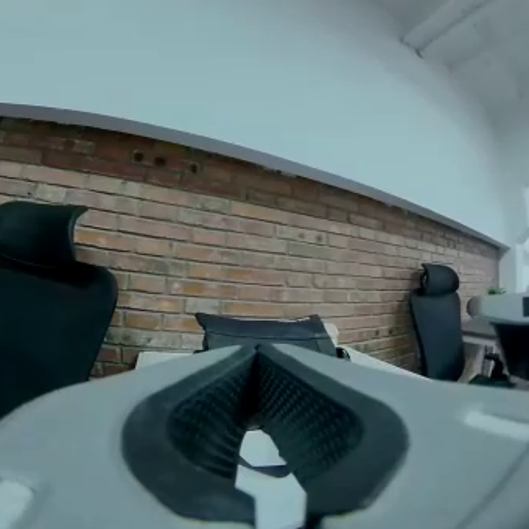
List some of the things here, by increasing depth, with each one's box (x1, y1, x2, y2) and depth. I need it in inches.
1. black office chair: [196, 313, 347, 358]; 16.5 in
2. black office chair: [409, 263, 510, 386]; 40.1 in

